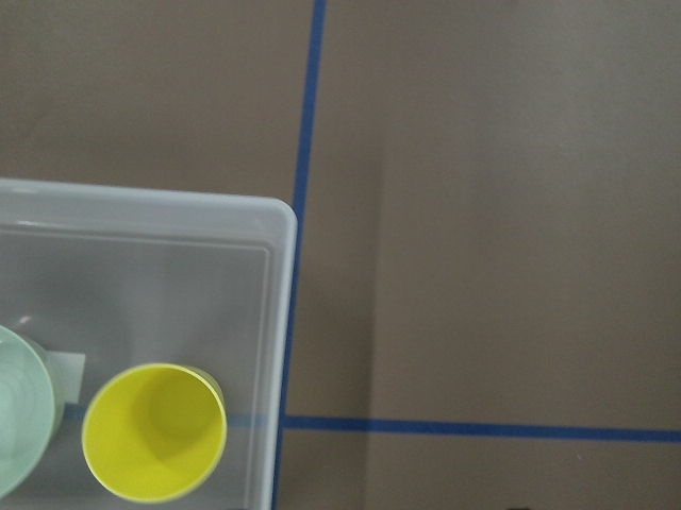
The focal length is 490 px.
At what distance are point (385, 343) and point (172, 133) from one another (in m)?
0.23

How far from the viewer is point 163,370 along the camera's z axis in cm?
33.2

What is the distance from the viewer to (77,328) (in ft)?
1.16

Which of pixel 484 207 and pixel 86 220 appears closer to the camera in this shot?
pixel 86 220

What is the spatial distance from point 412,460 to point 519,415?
9.2 cm

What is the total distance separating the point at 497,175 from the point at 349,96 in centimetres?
13.8

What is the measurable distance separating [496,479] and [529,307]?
136 millimetres

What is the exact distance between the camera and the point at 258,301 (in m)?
0.37

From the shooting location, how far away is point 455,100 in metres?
0.41

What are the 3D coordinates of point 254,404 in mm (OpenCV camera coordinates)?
(-63, 107, 363)

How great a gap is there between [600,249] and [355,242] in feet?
0.68

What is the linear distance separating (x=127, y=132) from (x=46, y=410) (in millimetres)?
208

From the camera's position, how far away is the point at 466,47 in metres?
0.42

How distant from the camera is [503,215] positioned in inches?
15.96

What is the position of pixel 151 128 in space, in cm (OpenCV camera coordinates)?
(-14.4, -9.9, 37.6)

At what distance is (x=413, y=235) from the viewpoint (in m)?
0.39

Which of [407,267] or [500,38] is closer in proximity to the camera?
[407,267]

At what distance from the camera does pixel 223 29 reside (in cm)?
39.2

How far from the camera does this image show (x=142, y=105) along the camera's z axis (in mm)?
376

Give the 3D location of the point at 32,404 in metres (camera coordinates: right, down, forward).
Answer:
(-0.215, 0.102, 0.343)

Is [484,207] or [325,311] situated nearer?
[325,311]
